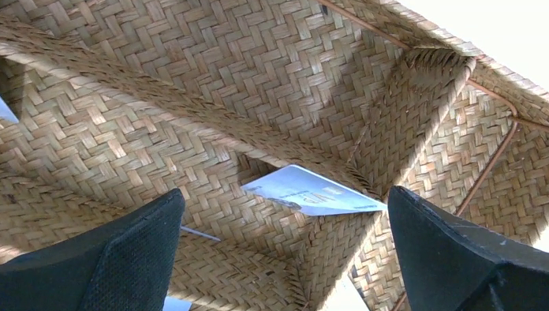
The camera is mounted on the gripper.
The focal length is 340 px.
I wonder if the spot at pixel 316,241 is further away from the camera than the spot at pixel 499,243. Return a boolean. true
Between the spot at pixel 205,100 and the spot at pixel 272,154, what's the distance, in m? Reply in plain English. Roughly 0.060 meters.
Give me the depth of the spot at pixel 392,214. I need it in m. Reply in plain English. 0.141 meters from the camera.
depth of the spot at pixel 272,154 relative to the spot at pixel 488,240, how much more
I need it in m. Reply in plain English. by 0.076 meters
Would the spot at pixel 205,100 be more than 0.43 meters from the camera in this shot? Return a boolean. false
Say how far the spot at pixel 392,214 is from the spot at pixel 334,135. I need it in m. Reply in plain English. Roughly 0.087 meters.
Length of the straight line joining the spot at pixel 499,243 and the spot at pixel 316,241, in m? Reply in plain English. The distance is about 0.152 meters.
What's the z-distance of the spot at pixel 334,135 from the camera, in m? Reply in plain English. I'd estimate 0.219 meters.
